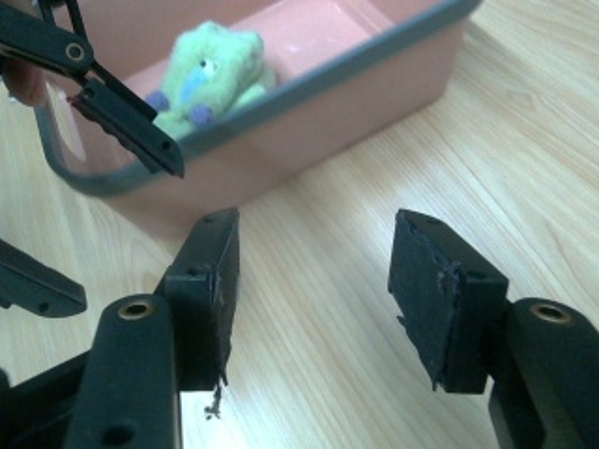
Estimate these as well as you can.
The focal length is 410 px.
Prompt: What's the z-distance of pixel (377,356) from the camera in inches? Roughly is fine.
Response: 9 in

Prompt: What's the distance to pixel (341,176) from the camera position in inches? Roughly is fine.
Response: 11 in

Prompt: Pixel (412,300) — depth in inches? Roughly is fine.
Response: 4 in

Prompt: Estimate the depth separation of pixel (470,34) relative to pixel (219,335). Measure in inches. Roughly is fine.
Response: 10 in

